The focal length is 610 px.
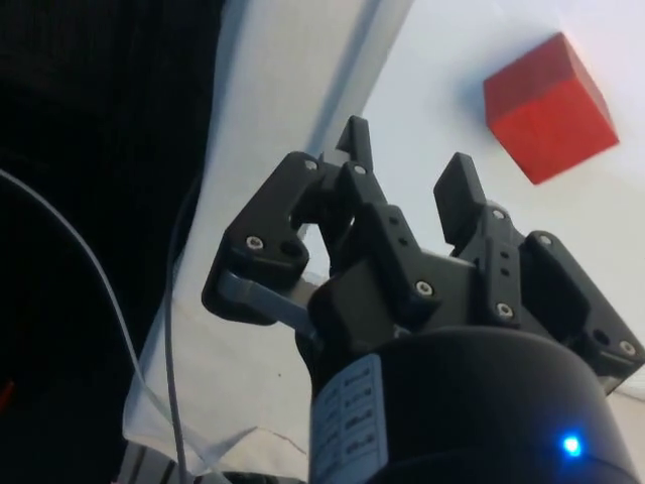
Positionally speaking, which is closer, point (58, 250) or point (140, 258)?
point (58, 250)

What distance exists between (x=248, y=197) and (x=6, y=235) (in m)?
0.84

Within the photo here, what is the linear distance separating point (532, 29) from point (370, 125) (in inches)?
4.28

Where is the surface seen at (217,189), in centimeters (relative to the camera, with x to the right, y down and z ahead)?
(-8.0, -4.8, 45.8)

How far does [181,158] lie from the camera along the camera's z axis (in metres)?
1.37

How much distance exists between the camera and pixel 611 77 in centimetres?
35.1

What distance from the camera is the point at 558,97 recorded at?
0.31 metres

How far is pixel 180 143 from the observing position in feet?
4.41

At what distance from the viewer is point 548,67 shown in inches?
12.57

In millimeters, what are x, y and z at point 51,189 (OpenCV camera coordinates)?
(-583, -137, 1322)

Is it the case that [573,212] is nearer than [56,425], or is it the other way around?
[573,212]

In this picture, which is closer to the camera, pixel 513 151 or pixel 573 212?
pixel 513 151

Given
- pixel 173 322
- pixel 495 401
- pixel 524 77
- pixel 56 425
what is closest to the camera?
pixel 495 401

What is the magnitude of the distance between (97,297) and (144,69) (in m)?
0.47

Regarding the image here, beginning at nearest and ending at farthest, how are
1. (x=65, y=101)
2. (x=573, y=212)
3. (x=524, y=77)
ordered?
(x=524, y=77) < (x=573, y=212) < (x=65, y=101)

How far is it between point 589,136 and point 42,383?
88.1 centimetres

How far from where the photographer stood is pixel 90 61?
4.147ft

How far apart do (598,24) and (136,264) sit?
1241 mm

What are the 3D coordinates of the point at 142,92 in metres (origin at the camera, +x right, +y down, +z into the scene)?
(-0.375, -0.331, 1.271)

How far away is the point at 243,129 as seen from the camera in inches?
16.45

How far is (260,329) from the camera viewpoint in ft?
1.85

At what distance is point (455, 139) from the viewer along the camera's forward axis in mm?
392

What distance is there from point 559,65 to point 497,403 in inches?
10.09
